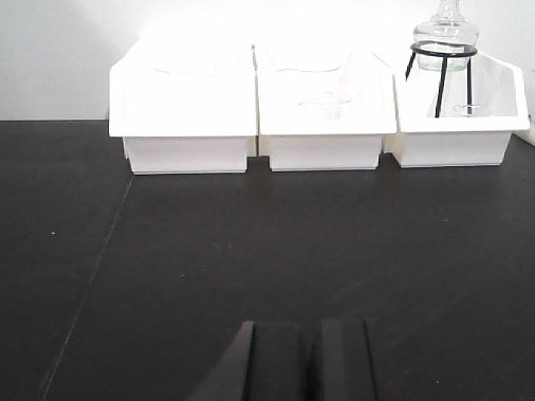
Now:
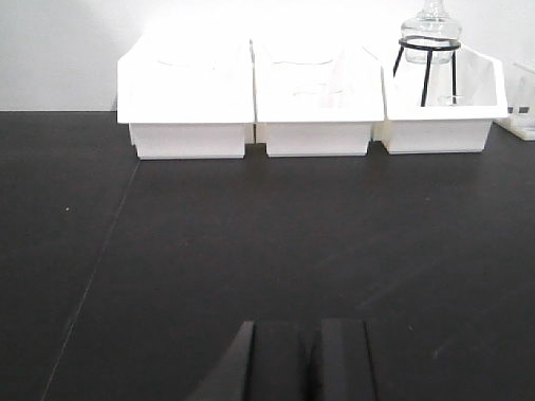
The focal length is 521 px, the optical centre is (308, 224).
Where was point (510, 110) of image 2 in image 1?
[529, 120]
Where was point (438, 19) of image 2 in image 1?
[453, 23]
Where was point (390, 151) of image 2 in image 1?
[402, 165]
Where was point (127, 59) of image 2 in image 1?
[121, 66]
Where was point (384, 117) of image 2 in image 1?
[396, 130]
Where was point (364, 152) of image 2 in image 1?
[374, 166]
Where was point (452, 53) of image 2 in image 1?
[467, 60]
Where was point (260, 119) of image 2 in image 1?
[263, 130]
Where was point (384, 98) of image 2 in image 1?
[396, 109]
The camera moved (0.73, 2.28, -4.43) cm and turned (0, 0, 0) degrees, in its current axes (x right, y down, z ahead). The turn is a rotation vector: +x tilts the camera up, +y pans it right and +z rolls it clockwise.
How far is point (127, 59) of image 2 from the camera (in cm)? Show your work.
Match in image 1: (121, 66)
Lens distortion: small
With the camera's turn undone = (121, 66) rotated by (0, 0, 0) degrees = (121, 66)
Parallax in y = 66 - 59 = 7 px, too small to triangulate
Depth ≈ 62.2 cm
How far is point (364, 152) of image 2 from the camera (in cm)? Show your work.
Match in image 1: (374, 166)
Lens distortion: small
With the camera's turn undone = (374, 166) rotated by (0, 0, 0) degrees = (374, 166)
Parallax in y = 166 - 152 = 14 px
Pixels from centre = 166 - 224 = -58 px
Depth = (focal length * move down - pixels from centre * move ahead) / parallax = (521 * 2.28 - (-58) * (-4.43)) / 14 = (1187.88 - 256.94) / 14 = 930.94 / 14 = 66.5 cm
